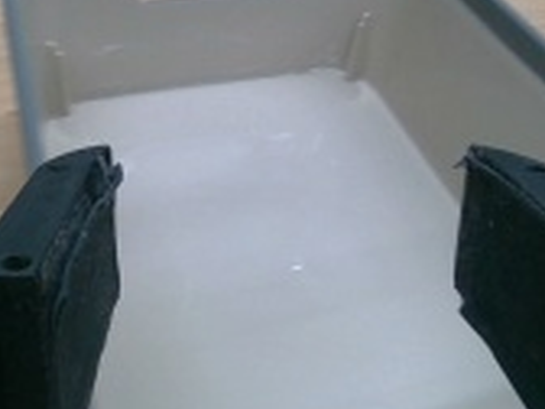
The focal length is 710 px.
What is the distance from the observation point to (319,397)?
0.836 feet

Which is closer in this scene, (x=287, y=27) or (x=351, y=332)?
(x=351, y=332)

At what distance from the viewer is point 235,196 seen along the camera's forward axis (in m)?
0.314

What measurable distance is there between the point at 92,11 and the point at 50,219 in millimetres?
254

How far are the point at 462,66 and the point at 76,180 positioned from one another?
25.3 cm

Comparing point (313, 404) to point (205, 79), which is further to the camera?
point (205, 79)

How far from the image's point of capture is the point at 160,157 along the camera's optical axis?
1.059ft

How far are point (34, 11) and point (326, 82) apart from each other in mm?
159

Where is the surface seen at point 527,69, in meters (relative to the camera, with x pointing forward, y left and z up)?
(0.277, -0.098, 0.052)

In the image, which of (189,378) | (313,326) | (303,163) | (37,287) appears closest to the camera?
(37,287)

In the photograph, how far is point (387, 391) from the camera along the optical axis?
10.29 inches

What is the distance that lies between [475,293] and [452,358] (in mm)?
181

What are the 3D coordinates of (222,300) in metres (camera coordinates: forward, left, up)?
(0.276, 0.020, -0.037)

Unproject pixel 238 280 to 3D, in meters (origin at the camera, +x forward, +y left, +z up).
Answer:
(0.284, 0.014, -0.030)

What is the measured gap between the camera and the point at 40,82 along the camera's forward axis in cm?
31.1

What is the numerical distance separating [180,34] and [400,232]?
14.0 centimetres

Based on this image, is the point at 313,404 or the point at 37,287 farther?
the point at 313,404

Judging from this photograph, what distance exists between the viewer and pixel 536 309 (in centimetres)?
8.7

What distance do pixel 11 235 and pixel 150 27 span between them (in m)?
0.269

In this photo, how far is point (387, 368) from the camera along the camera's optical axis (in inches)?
10.53

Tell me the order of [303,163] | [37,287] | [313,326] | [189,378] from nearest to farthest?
[37,287]
[189,378]
[313,326]
[303,163]

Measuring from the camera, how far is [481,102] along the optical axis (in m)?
0.303

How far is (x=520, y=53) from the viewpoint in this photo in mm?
278
